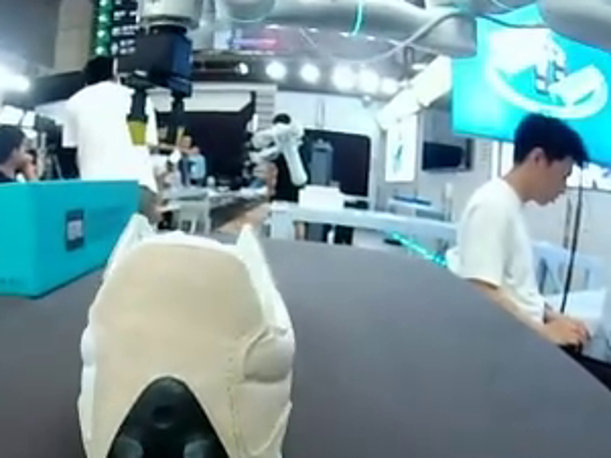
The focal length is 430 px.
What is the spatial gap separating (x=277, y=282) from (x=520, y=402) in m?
0.38

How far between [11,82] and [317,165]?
4971 millimetres

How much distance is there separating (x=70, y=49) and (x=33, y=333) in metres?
6.52

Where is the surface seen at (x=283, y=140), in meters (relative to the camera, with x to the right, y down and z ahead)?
(-0.155, -0.708, 3.396)

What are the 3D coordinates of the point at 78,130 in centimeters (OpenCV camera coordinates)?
(-100.6, -50.9, 176.7)

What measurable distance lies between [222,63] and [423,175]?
3.32 metres

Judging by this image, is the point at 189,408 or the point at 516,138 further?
the point at 516,138

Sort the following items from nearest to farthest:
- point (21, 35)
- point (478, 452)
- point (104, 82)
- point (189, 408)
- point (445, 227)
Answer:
1. point (189, 408)
2. point (478, 452)
3. point (104, 82)
4. point (445, 227)
5. point (21, 35)

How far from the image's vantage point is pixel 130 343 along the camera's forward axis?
0.351ft

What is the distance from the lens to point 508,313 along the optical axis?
1.987 feet

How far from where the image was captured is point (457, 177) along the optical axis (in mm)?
5369

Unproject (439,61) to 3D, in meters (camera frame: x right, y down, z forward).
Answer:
(1.936, -2.409, 5.542)

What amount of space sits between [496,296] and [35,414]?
1.13m

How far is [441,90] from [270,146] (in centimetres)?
330.2

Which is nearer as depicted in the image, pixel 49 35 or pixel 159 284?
pixel 159 284

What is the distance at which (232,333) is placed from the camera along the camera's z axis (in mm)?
116

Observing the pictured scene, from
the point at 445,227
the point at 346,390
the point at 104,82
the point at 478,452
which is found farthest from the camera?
the point at 445,227

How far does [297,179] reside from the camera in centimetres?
361.6

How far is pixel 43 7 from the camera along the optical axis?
5.08 metres

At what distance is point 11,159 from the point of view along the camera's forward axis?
72.21 inches

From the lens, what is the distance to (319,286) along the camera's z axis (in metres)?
0.61

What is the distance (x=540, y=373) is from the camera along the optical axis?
372 millimetres

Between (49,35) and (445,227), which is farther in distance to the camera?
(49,35)
